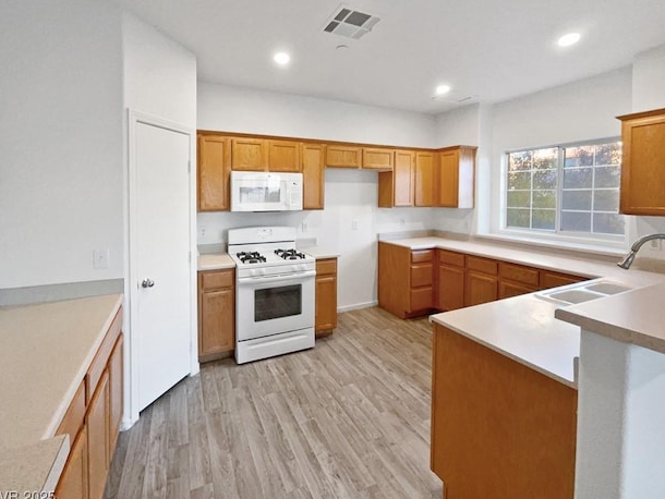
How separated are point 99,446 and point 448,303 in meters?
3.82

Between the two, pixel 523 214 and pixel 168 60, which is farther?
pixel 523 214

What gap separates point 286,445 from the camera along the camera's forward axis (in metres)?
2.25

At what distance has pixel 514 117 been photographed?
4.40 meters

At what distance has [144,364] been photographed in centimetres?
253

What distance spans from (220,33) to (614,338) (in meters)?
3.02

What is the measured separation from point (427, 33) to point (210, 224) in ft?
9.05

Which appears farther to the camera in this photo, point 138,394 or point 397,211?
point 397,211

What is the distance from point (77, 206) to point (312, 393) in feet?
6.97

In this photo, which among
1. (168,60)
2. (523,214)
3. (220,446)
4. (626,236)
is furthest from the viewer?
(523,214)

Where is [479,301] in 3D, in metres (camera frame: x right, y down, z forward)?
(1.68, 0.59, 3.97)

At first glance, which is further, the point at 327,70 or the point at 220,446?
the point at 327,70

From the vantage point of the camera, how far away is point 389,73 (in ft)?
11.5

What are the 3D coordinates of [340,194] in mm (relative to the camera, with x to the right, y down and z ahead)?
(114, -745, 4728)

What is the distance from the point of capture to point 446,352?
1747mm

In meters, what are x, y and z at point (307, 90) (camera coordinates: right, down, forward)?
(-0.28, -1.84, 4.06)

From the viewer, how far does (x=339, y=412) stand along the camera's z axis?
8.50 feet

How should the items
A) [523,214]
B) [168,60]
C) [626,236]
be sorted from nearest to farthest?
[168,60] < [626,236] < [523,214]

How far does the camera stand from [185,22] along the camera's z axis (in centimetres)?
250

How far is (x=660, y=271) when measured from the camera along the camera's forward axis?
2927mm

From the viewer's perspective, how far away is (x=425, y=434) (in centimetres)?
233

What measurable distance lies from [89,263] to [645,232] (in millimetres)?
4326

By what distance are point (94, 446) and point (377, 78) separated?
147 inches
